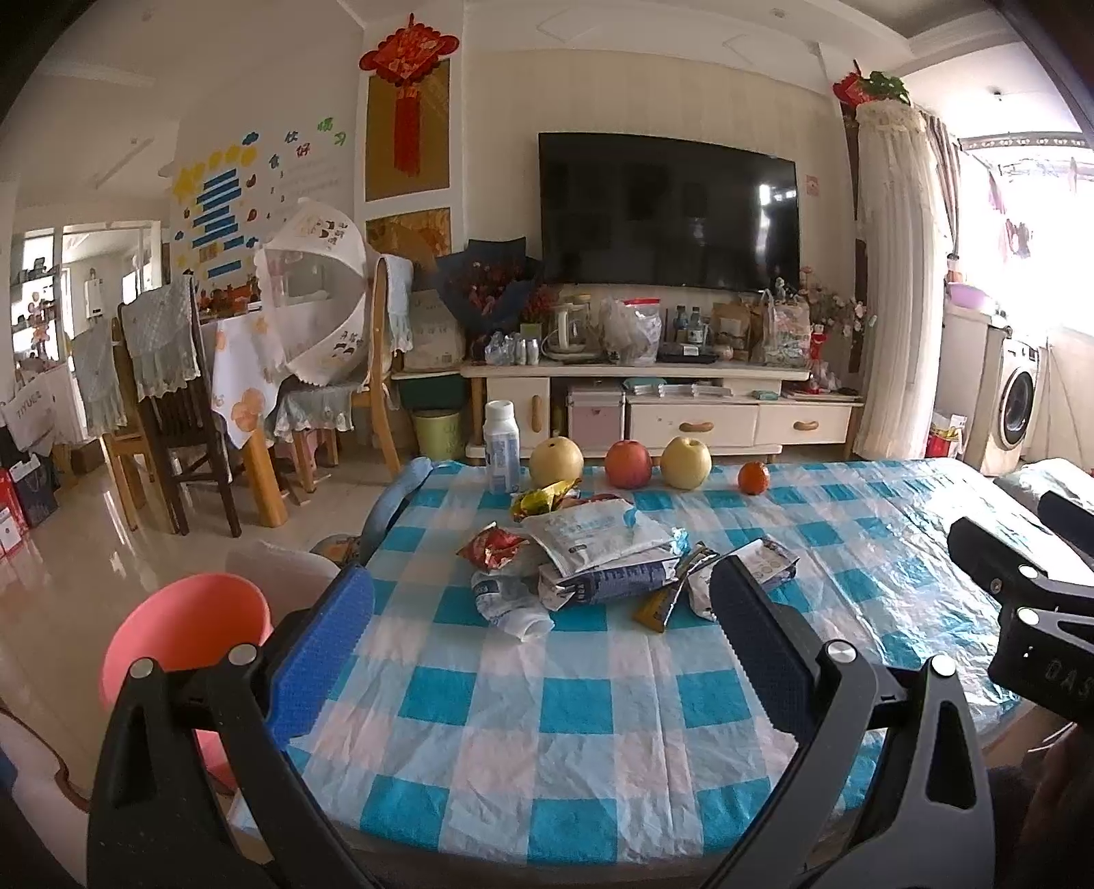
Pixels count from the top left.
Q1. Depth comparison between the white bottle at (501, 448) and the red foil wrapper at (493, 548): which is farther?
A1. the white bottle

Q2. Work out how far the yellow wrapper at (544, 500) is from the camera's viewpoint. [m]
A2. 0.462 meters

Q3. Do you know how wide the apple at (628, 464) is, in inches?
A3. 2.9 inches

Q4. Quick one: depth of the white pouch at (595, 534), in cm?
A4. 40.8 centimeters

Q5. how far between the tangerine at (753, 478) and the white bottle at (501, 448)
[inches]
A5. 14.8 inches

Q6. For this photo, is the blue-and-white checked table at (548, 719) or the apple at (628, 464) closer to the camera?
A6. the blue-and-white checked table

